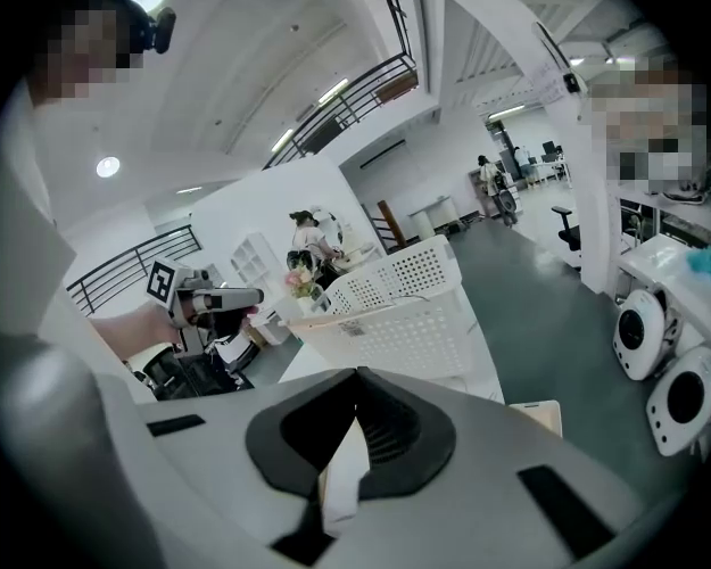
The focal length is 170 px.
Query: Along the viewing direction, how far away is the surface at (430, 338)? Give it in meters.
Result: 0.250 meters
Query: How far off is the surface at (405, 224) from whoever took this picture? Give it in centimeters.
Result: 411.6 centimeters
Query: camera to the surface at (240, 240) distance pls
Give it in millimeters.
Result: 2765 millimeters
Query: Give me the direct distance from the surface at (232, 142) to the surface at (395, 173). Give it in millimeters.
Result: 5688 millimeters
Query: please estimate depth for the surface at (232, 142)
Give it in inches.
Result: 164.6 inches
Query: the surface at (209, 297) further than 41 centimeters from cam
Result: no
